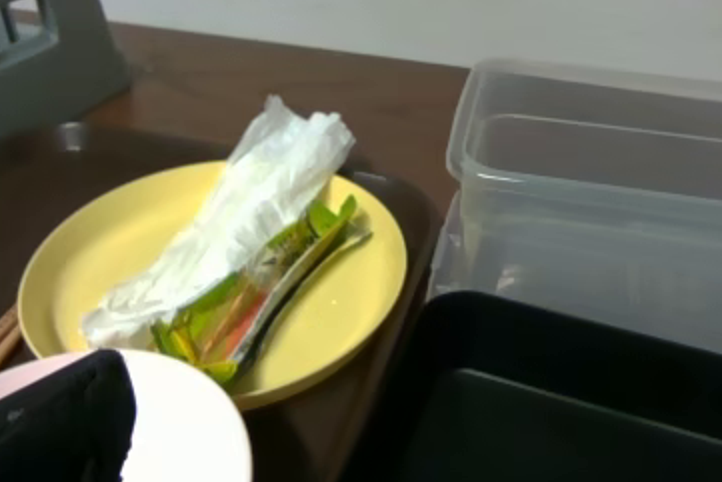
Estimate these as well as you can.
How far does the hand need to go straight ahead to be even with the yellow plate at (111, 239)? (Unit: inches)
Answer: 9 inches
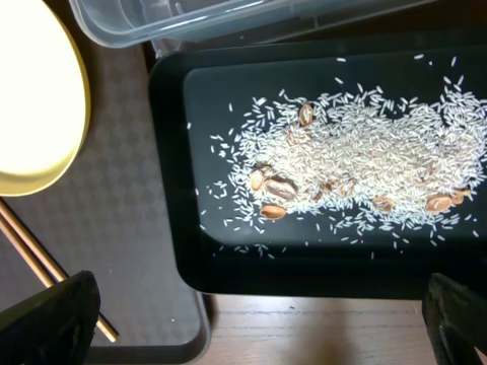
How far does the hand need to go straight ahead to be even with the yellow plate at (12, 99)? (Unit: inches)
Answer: 8 inches
